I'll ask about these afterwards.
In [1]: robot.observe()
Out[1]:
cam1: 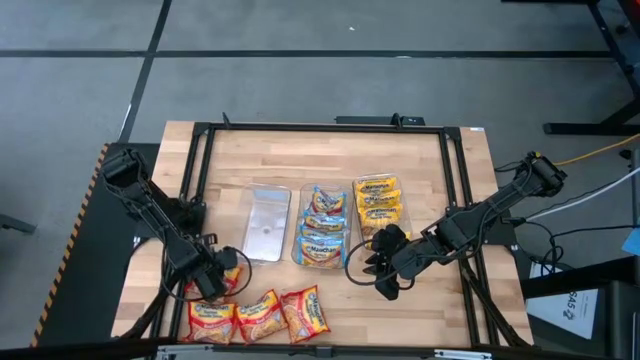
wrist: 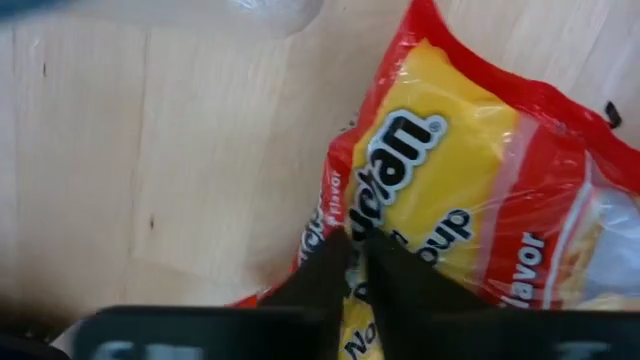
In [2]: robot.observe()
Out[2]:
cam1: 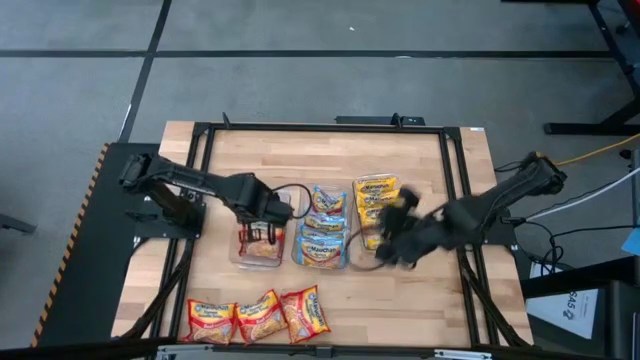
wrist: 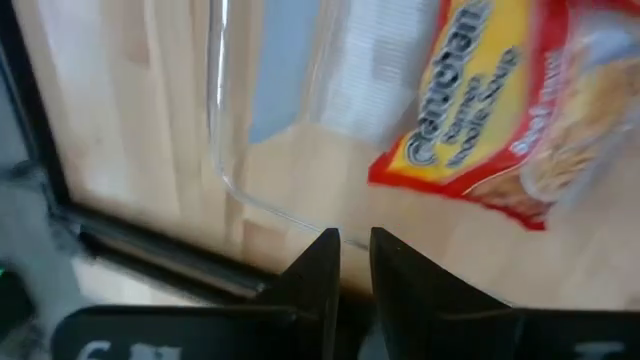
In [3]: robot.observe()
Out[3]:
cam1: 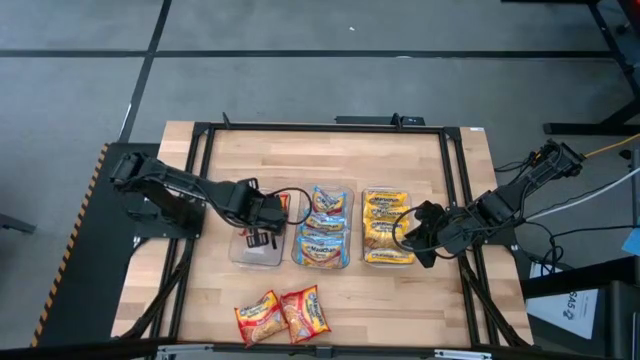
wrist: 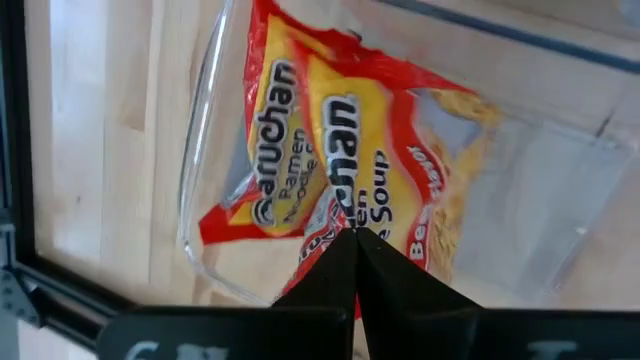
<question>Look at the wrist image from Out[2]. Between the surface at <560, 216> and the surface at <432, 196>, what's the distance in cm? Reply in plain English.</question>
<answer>I'd say 8.9 cm.</answer>
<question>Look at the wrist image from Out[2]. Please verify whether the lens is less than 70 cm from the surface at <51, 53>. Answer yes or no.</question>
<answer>yes</answer>
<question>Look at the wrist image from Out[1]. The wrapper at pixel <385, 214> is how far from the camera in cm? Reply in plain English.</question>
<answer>8.7 cm, roughly.</answer>
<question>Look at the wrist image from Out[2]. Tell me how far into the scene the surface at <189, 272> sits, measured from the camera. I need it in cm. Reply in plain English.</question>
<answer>38.6 cm or so.</answer>
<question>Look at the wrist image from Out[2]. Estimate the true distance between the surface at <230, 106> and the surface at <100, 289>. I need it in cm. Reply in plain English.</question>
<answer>Approximately 43.4 cm.</answer>
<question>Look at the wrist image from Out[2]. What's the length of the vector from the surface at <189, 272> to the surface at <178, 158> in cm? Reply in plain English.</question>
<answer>Somewhere around 14.7 cm.</answer>
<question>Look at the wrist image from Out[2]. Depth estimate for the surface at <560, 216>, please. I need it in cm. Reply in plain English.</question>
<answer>Its depth is about 22.9 cm.</answer>
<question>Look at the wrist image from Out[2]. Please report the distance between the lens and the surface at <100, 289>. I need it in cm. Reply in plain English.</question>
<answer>I'd estimate 51.2 cm.</answer>
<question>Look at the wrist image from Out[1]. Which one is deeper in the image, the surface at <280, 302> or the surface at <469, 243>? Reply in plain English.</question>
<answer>The farther one is the surface at <469, 243>.</answer>
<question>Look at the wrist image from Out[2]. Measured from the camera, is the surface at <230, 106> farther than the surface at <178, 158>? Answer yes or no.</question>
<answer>no</answer>
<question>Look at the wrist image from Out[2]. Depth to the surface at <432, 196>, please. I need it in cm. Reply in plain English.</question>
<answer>Close to 25.5 cm.</answer>
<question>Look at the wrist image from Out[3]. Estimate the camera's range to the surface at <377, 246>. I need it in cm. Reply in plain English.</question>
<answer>I'd say 8.8 cm.</answer>
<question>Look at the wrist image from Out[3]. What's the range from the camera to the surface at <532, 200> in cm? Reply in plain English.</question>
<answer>20.9 cm, roughly.</answer>
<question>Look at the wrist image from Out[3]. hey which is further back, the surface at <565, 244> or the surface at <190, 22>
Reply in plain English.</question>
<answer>The surface at <190, 22> is deeper.</answer>
